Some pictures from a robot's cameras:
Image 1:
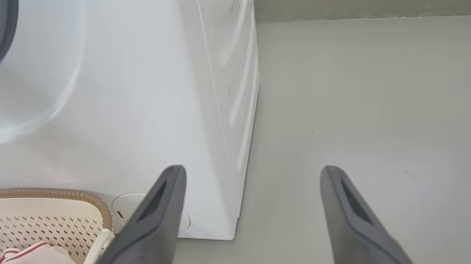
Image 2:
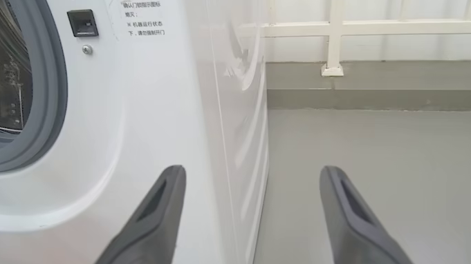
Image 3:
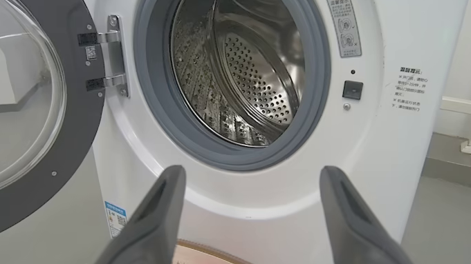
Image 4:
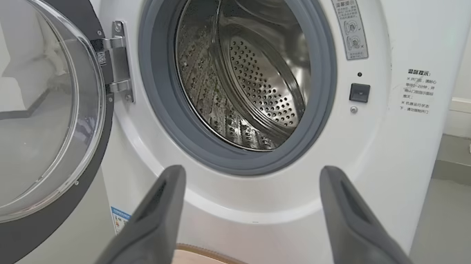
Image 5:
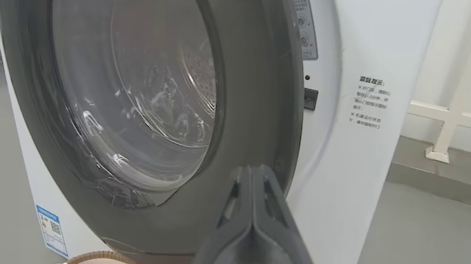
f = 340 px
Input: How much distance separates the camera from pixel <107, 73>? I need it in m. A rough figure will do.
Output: 0.51
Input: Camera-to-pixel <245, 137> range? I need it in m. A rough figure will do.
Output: 0.28
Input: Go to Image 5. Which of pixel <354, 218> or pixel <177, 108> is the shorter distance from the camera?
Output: pixel <354, 218>
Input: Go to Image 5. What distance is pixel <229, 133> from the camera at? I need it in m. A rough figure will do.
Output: 0.29
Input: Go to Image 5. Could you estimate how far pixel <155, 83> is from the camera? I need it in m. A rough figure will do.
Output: 0.48
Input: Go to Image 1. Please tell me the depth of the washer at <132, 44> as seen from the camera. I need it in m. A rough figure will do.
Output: 0.29
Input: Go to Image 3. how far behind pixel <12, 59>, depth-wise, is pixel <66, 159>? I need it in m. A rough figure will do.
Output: 0.09
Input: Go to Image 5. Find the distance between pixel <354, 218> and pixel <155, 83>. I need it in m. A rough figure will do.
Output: 0.31
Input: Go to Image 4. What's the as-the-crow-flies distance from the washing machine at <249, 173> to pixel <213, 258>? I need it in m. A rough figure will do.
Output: 0.19
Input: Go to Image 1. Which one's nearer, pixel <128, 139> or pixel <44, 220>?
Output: pixel <128, 139>
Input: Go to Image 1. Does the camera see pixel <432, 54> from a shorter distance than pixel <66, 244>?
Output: no
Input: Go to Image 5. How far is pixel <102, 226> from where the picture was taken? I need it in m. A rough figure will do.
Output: 0.50
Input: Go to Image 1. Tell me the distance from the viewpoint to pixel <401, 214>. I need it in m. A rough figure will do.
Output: 0.52
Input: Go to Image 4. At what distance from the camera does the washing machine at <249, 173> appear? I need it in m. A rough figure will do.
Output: 0.54
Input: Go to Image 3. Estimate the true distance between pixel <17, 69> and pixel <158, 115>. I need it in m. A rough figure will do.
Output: 0.22
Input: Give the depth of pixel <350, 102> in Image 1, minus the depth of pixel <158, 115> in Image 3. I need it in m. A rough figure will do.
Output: 0.14
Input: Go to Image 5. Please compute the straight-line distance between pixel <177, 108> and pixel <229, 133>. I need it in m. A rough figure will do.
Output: 0.20
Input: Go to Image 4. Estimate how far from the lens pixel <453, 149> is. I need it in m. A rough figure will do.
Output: 1.16
